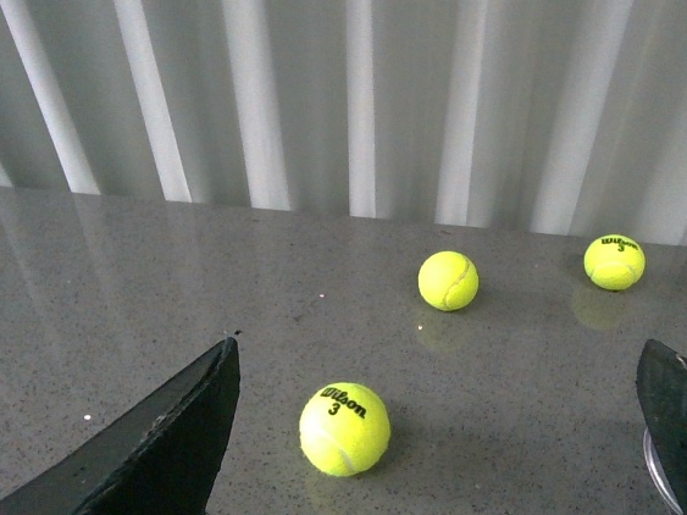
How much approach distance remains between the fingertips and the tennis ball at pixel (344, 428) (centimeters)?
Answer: 16.3 centimeters
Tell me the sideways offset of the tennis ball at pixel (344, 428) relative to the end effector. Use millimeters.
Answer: left 41 millimeters
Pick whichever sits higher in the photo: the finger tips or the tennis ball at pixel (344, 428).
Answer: the finger tips
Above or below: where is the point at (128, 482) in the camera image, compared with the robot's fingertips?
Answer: below
